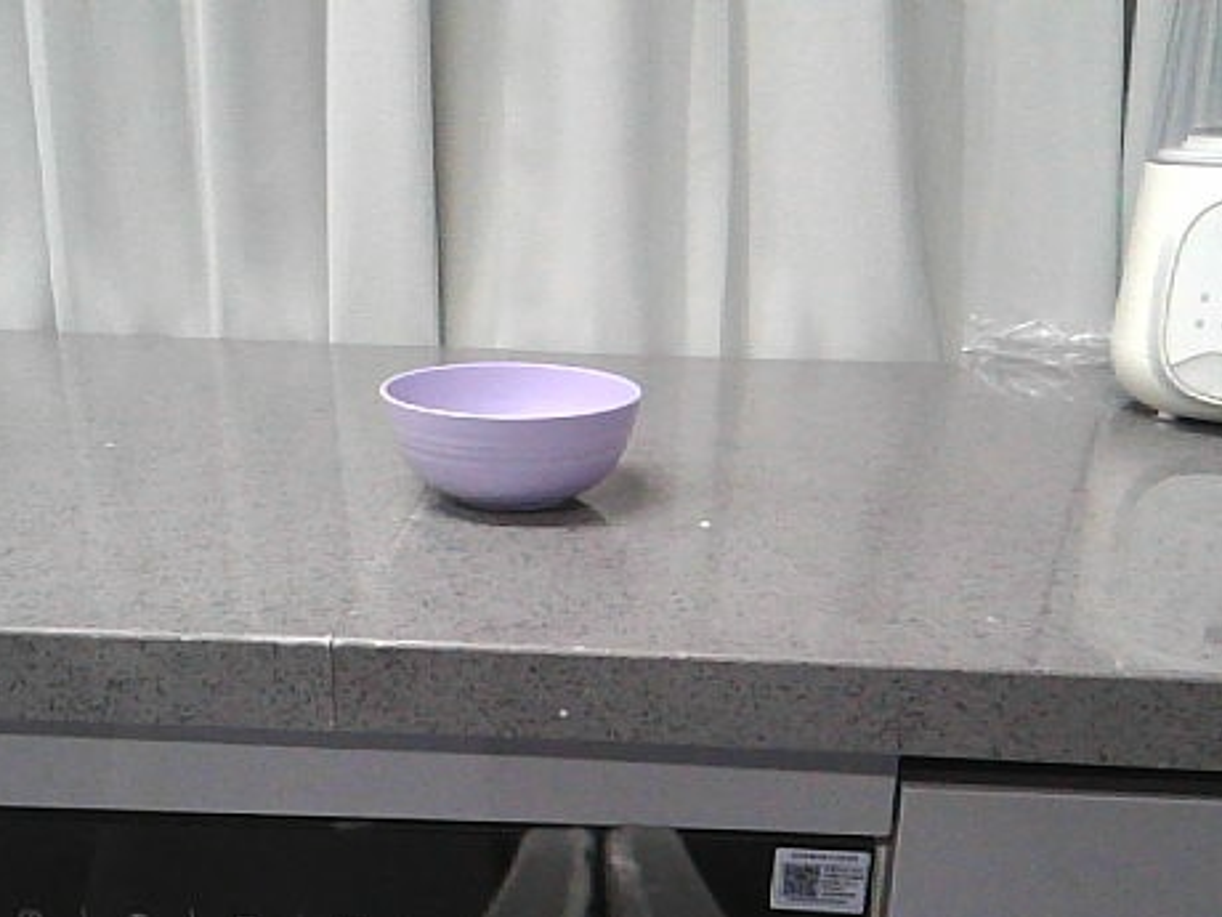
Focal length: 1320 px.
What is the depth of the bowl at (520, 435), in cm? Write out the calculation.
Real size ≈ 11.3 cm
Edge pixels: (397, 435), (628, 435)
Apparent size = 628 − 397 = 231 px
Depth = focal length × real size ÷ apparent size = 1320 × 11.3 ÷ 231 = 64.6 cm
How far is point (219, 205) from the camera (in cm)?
107.5
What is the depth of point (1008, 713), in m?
0.505
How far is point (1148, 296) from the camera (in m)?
0.860
